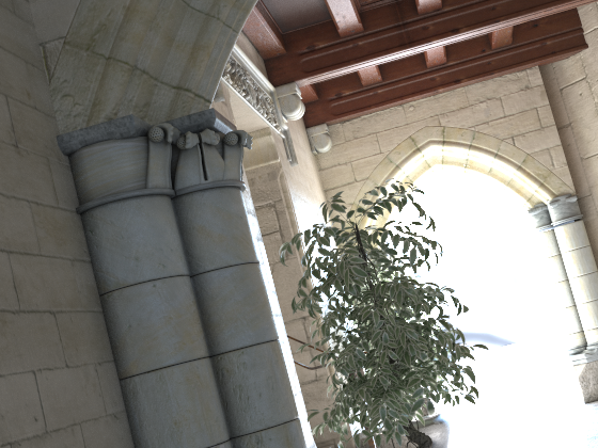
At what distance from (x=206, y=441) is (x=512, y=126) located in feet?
20.4

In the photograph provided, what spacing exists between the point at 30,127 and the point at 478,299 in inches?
313

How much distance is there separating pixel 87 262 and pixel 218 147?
504 millimetres

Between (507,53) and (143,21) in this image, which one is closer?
(143,21)

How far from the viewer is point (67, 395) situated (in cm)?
225

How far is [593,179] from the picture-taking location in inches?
320

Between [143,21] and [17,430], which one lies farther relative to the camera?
[143,21]

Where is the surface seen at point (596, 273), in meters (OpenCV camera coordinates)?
(2.56, 0.43, 7.95)

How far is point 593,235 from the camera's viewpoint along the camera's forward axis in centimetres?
820

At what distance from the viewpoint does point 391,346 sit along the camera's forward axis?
369cm

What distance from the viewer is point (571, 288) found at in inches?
317

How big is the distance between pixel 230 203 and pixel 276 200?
3.65 meters

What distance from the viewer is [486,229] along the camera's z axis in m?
9.99

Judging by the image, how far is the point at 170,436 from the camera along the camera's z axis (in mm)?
2494

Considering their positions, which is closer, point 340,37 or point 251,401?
point 251,401

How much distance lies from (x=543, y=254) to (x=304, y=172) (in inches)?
91.8

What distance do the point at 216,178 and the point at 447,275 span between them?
24.7ft

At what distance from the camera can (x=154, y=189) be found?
2.61 meters

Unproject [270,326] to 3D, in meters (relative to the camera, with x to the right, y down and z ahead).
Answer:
(-0.08, 0.30, 2.73)

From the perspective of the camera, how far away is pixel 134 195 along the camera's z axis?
258cm

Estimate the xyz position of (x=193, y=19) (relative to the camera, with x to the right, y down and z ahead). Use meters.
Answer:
(-0.30, -0.59, 2.79)

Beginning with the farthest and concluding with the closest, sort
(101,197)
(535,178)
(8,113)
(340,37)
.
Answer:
(535,178) → (340,37) → (101,197) → (8,113)

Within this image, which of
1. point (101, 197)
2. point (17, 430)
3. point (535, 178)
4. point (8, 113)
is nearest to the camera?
point (17, 430)
